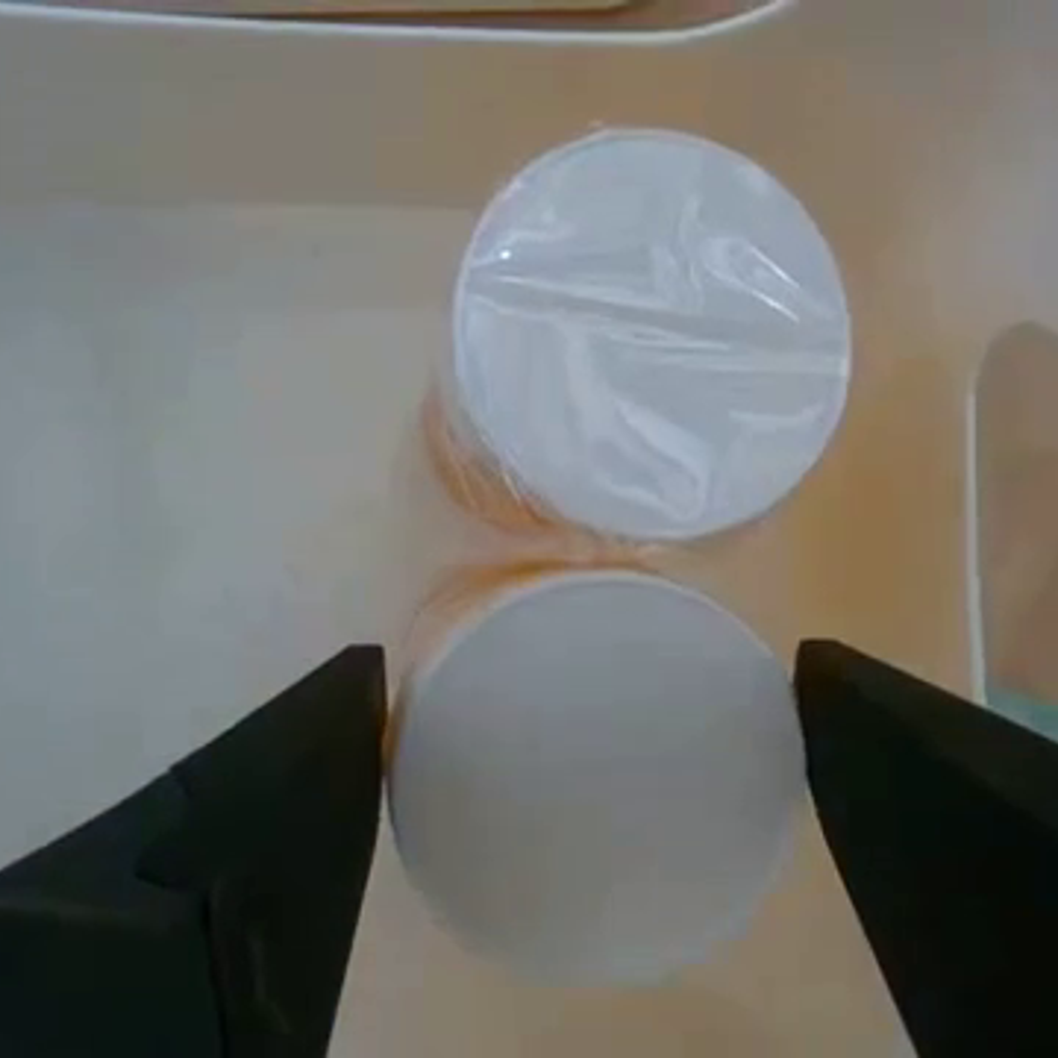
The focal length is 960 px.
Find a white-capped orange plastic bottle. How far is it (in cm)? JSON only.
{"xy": [589, 777], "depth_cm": 9.2}
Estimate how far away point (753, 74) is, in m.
0.176
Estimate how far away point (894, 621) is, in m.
0.181
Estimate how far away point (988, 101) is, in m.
0.117
